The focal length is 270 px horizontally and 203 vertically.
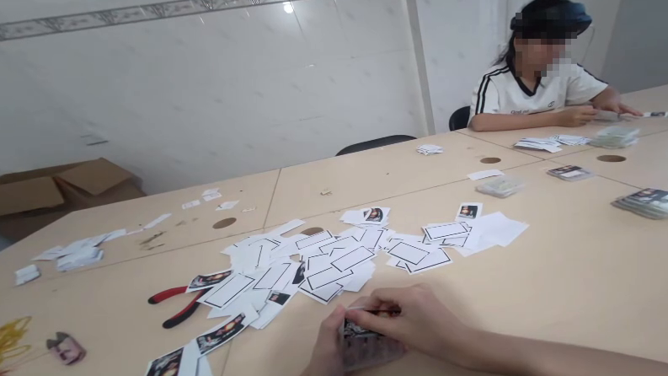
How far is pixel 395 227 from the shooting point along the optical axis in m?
0.47

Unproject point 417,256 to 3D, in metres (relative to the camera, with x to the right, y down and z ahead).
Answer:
(0.127, 0.138, 0.376)

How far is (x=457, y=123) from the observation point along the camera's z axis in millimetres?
1343

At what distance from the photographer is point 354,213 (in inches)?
22.36

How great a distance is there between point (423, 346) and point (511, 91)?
46.48 inches

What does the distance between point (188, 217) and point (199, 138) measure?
1601 millimetres

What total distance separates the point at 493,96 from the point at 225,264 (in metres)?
1.11

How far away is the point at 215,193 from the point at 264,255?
536 millimetres

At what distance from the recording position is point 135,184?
2.19 m

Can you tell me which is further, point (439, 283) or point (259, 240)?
point (259, 240)

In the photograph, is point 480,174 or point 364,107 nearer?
point 480,174

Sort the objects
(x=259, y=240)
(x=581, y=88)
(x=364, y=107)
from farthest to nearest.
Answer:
1. (x=364, y=107)
2. (x=581, y=88)
3. (x=259, y=240)

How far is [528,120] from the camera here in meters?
0.81

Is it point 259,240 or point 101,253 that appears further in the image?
point 101,253

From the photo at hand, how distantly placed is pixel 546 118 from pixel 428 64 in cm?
123.8

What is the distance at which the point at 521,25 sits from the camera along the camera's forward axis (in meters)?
0.83

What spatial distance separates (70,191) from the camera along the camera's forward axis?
1865 mm

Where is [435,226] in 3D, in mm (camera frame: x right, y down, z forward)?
(177, 90, 434)

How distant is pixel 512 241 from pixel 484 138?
64.7 centimetres

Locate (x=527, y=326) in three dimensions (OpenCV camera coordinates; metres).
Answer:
(0.195, 0.188, 0.223)

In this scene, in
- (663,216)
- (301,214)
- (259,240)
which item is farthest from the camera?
(301,214)

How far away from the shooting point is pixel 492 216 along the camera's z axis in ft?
1.38

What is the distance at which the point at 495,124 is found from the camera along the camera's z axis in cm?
87.1
